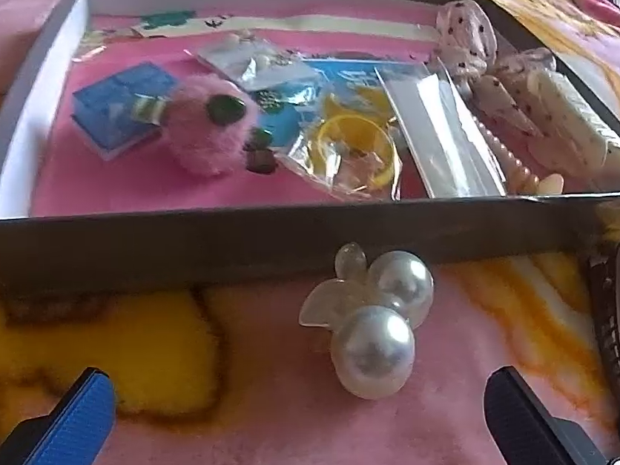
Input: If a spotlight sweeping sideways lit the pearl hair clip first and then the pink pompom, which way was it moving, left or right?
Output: Left.
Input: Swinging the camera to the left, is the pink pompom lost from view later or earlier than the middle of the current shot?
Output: Later.
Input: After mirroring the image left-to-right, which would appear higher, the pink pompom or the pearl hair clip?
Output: The pink pompom.
